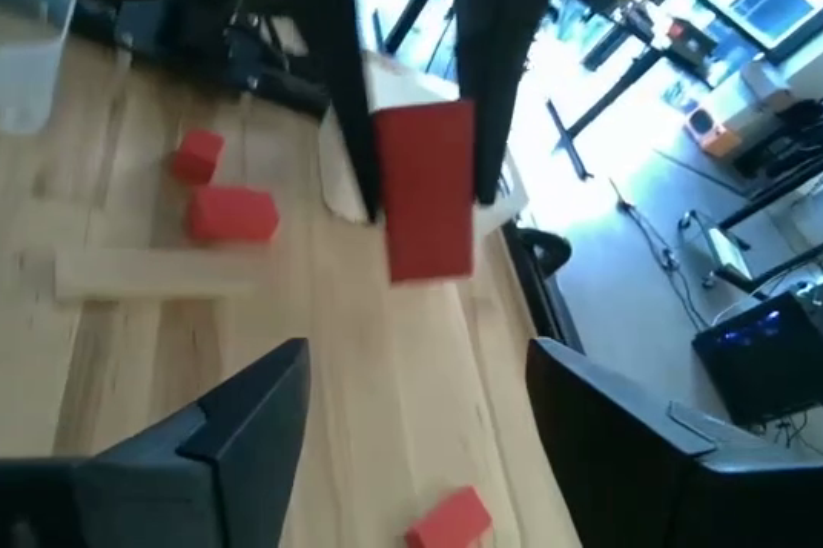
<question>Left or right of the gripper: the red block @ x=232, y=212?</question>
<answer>Left, that's it.</answer>
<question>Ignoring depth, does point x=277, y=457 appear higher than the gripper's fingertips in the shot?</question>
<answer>No.</answer>
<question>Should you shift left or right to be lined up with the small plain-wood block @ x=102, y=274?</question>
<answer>The answer is left.</answer>
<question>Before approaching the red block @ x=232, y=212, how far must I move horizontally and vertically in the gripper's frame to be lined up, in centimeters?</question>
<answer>In gripper coordinates, pointing the fingers straight at the red block @ x=232, y=212 calls for a shift of 11.9 cm to the left and 3.3 cm down.</answer>
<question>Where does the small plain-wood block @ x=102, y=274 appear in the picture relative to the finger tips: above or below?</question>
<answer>In the picture, the small plain-wood block @ x=102, y=274 is above the finger tips.</answer>
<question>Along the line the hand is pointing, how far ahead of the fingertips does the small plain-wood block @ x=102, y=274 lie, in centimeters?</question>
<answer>Roughly 20.0 cm.</answer>
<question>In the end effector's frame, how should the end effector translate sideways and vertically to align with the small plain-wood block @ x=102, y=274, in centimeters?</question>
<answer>It's 18.7 cm to the left and 5.6 cm down.</answer>
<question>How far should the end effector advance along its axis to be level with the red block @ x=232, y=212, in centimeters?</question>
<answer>Looks like 26.8 cm.</answer>
